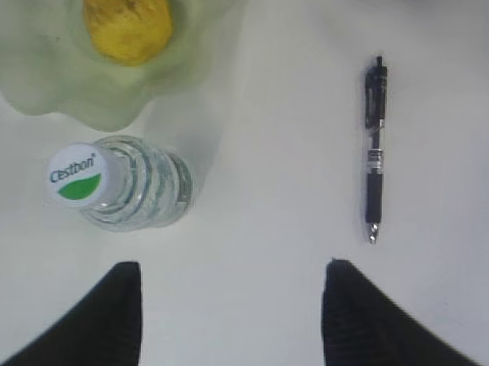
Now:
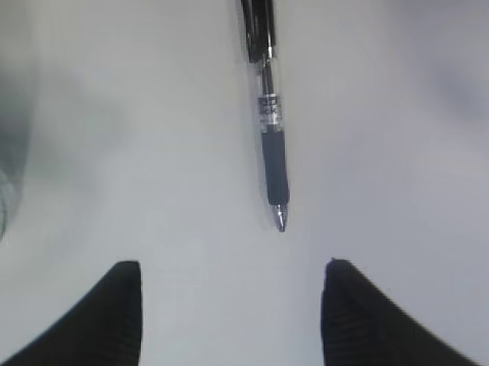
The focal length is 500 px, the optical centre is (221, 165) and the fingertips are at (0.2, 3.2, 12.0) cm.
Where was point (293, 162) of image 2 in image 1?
[386, 198]
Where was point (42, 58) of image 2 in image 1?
[233, 113]
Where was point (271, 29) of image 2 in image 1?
[383, 109]
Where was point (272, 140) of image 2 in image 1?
[374, 179]
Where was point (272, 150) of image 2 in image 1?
[372, 186]
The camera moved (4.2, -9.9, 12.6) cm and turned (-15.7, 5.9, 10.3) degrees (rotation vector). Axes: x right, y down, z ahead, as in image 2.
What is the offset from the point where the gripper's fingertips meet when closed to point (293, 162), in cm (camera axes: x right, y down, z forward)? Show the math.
Same point in image 1: (386, 198)
Lens distortion: small
Without the rotation = (386, 198) rotated by (15.7, -5.9, -10.3) degrees = (325, 35)
Disparity in y = 35 − 162 = -127 px
Pixels from centre = 35 − 165 = -130 px
Depth = (focal length × move down − pixels from centre × move ahead) ÷ disparity = (500 × (-9.9) − (-130) × 12.6) ÷ (-127) = (-4950 − (-1638)) ÷ (-127) = -3312 ÷ (-127) = 26.1 cm
Right of the camera = (x − centre x) × depth ÷ focal length = (293 − 221) × 26.1 ÷ 500 = 3.8 cm
Down from the camera = (y − centre y) × depth ÷ focal length = (162 − 165) × 26.1 ÷ 500 = -0.2 cm
From the fingertips = (right, down, depth) − fingertips = (3.8, -0.2, 26.1) − (0.2, 3.2, 12.0) = (3.6, -3.4, 14.1) cm
Between the fingers? no
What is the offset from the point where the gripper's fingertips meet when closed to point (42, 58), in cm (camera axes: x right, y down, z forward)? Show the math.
Same point in image 1: (233, 113)
Lens distortion: small
Without the rotation = (233, 113) rotated by (15.7, -5.9, -10.3) degrees = (157, -30)
Disparity in x = 157 − 42 = 115 px
Pixels from centre = 157 − 221 = -64 px
Depth = (focal length × move right − pixels from centre × move ahead) ÷ disparity = (500 × 4.2 − (-64) × 12.6) ÷ 115 = (2100 − (-806.4)) ÷ 115 = 2906.4 ÷ 115 = 25.3 cm
Right of the camera = (x − centre x) × depth ÷ focal length = (42 − 221) × 25.3 ÷ 500 = -9.1 cm
Down from the camera = (y − centre y) × depth ÷ focal length = (58 − 165) × 25.3 ÷ 500 = -5.4 cm
From the fingertips = (right, down, depth) − fingertips = (-9.1, -5.4, 25.3) − (0.2, 3.2, 12.0) = (-9.3, -8.6, 13.3) cm
Between the fingers? no
